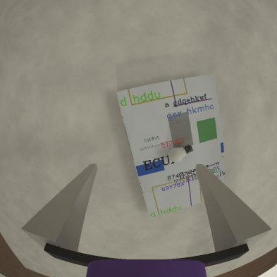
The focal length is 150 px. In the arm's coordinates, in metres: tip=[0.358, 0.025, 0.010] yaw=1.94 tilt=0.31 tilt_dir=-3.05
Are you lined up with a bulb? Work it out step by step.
Bulb: at (179, 153)
Spot straight below the gripper: (142, 148)
Gap right in the picture ~ 0.049 m
Gap up in the picture ~ -0.003 m
Picture right, in the arm's axes = (cos(yaw), sin(yaw)) = (cos(1.94), sin(1.94)) = (-0.361, 0.933)
Picture up, in the arm's axes = (-sin(yaw), cos(yaw)) = (-0.933, -0.361)
Move = gap right * picture right + gap up * picture up = 0.049 * (-0.361, 0.933) + (-0.003) * (-0.933, -0.361) = (-0.015, 0.047) m
New position = tip + move = (0.358, 0.025) + (-0.015, 0.047) = (0.343, 0.072) m
Distance to move = sqrt((-0.015)**2 + 0.047**2) = 0.049 m
Lined up (within 0.02 m)? 0.049 >= 0.02, so no
